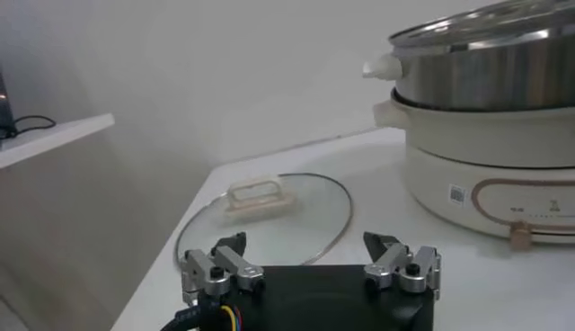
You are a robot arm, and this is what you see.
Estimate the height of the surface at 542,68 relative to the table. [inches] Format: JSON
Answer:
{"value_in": 7.3}
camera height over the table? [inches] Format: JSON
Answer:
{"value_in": 10.0}
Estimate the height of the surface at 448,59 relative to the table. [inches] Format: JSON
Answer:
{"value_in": 7.9}
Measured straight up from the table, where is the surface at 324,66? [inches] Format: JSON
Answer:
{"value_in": 6.8}
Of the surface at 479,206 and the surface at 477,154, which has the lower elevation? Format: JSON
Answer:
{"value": "surface at 479,206"}
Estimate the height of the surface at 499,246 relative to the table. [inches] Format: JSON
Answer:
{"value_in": 0.0}
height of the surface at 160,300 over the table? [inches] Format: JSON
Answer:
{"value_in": 0.0}
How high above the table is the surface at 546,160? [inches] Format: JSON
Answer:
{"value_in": 4.2}
